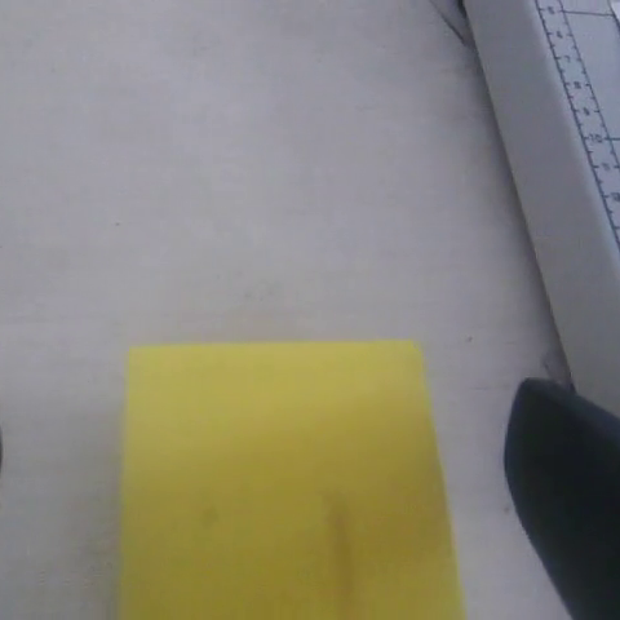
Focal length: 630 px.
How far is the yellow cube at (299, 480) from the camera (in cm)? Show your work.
Physical span ≈ 6.0 cm
Opposite edges: (122, 480), (443, 480)
Span in pixels = 443 − 122 = 321 px
Depth = focal length × physical span / span in pixels = 630 × 6.0 / 321 = 11.8 cm
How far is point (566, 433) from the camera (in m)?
0.10
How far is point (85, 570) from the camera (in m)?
0.16
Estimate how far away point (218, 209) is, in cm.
20.3
